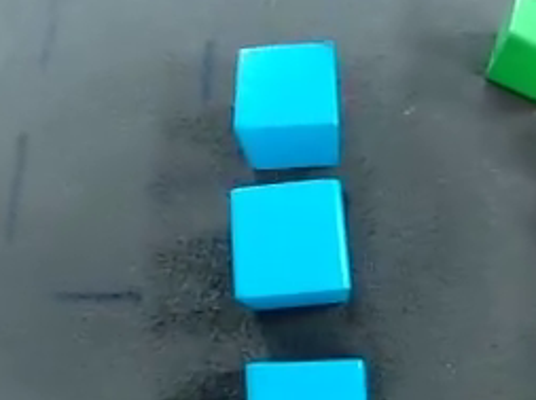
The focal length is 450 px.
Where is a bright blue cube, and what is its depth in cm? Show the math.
Location: (287, 125)
Edge pixels: (233, 109), (338, 103)
Span in pixels = sqrt((338 - 233)^2 + (109 - 103)^2) = 105 px
True span ≈ 3.1 cm
Distance = focal length * true span / span in pixels = 450 * 3.1 / 105 = 13.3 cm
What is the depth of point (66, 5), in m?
0.17
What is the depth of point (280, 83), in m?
0.12
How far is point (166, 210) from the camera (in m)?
0.15
